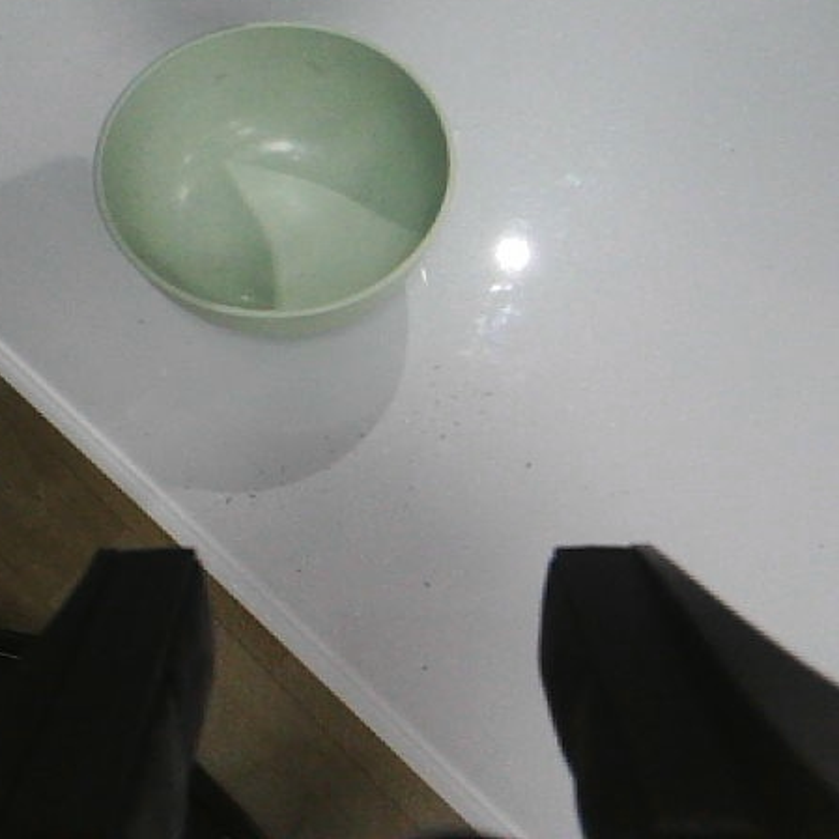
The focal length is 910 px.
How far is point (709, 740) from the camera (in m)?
0.08
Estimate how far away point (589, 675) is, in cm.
9.0
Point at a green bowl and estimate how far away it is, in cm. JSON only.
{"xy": [271, 161], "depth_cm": 40.3}
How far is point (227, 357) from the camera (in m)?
0.37
